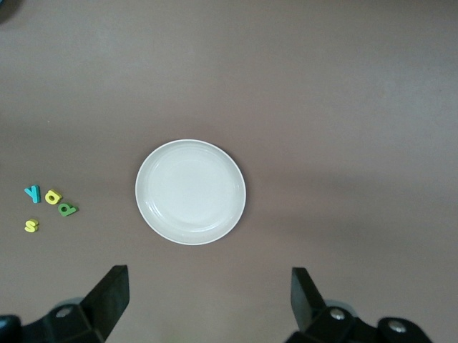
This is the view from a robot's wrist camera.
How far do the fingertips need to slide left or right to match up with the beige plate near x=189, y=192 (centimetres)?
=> From here, 6.2cm left.
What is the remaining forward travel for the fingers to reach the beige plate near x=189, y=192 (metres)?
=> About 0.353m along the axis.
